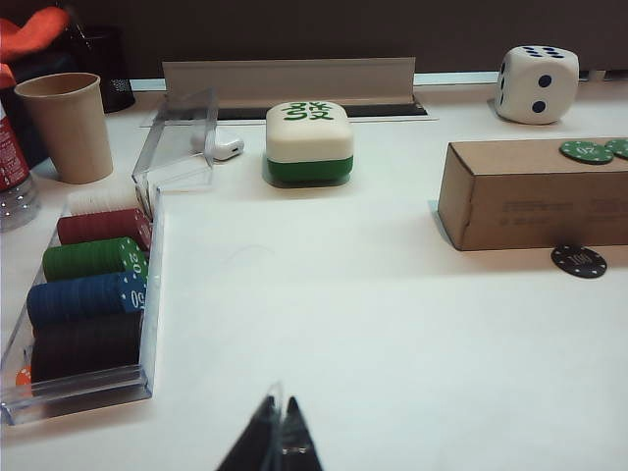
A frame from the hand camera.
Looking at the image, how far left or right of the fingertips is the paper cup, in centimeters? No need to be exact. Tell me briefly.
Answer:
23 centimetres left, roughly.
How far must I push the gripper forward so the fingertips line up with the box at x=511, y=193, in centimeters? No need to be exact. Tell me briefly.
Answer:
Approximately 24 centimetres.
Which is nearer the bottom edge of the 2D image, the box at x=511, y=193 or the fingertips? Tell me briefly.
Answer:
The fingertips are closer to the bottom edge than the box at x=511, y=193.
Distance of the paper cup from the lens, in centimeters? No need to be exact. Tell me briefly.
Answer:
Roughly 40 centimetres.
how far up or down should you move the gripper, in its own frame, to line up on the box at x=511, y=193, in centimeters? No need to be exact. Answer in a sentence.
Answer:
The gripper should go 5 centimetres down.
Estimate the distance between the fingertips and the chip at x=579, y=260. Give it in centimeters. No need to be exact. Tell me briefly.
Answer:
Looks like 32 centimetres.
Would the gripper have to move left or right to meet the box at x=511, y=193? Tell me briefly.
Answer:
The box at x=511, y=193? right.
